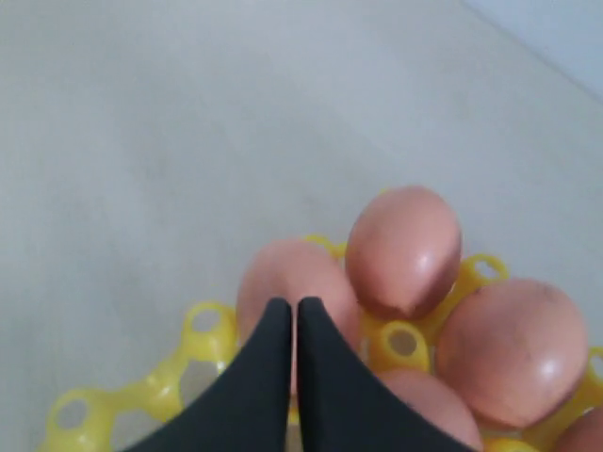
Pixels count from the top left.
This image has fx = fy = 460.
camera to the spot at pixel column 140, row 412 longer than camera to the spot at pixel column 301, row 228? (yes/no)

no

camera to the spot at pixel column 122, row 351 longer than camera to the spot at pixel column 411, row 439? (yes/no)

yes

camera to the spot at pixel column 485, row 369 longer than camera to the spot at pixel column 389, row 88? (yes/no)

no

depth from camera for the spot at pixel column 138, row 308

about 21.1 cm

